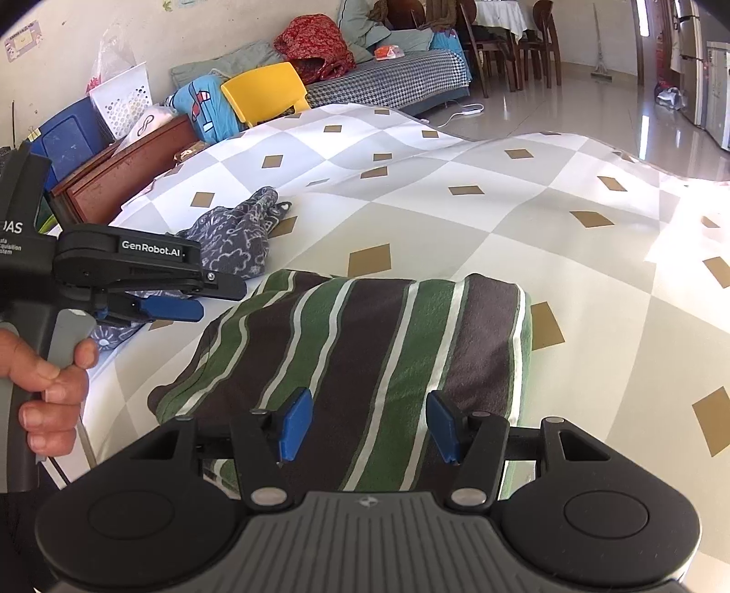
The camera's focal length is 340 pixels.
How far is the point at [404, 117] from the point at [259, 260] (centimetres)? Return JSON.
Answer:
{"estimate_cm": 75.9}
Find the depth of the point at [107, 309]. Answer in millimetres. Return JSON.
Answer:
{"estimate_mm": 170}
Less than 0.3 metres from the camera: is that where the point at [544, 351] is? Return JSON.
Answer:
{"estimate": true}
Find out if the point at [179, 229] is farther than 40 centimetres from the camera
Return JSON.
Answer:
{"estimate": true}
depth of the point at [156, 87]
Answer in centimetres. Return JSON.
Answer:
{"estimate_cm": 106.7}
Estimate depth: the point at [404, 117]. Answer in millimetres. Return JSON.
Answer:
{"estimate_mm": 862}
